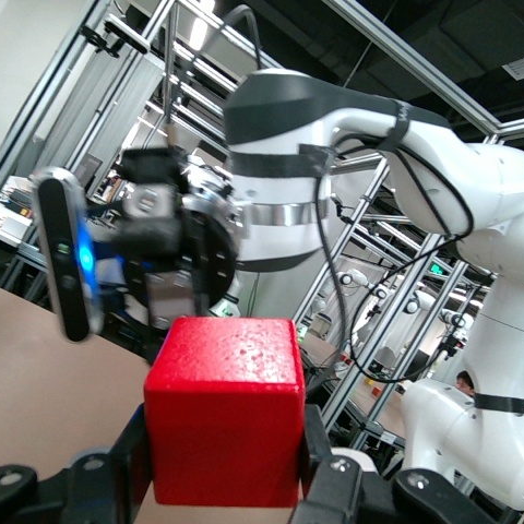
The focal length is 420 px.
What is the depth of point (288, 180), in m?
0.342
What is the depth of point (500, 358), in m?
0.539
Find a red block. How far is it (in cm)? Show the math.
Pixel: (225, 382)
Edge pixels: (145, 410), (302, 413)
Size in pixels = √((302 - 145)² + (413 - 410)²) = 157 px
True size ≈ 4.8 cm
Distance = focal length × true size / size in pixels = 420 × 4.8 / 157 = 12.8 cm
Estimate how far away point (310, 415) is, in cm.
14.9
